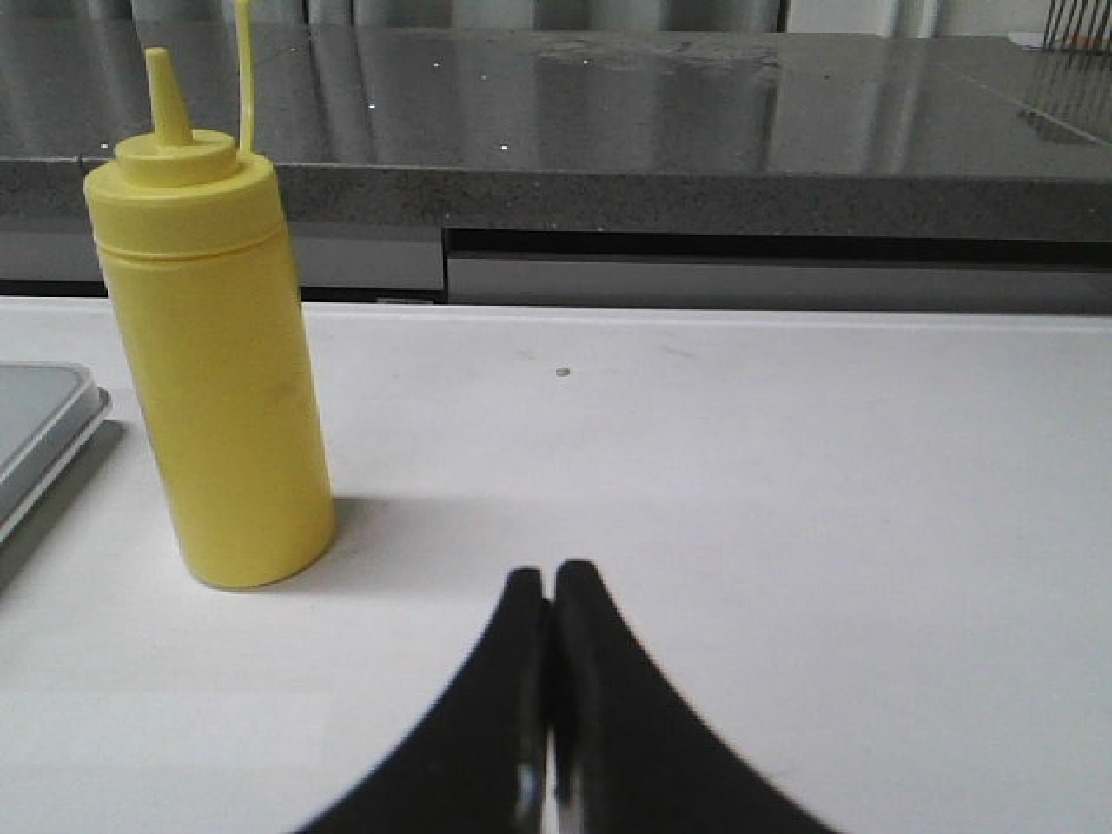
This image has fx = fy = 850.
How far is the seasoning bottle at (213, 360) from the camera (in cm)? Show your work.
Physical span ≈ 20.0 cm
Opposite edges: (158, 48), (254, 588)
Apparent span = √((254 - 158)² + (588 - 48)²) = 548 px
Depth = focal length · physical span / apparent span = 850 · 20.0 / 548 = 31.0 cm
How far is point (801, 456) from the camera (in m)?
0.432
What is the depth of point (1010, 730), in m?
0.291
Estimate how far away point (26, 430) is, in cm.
37.9
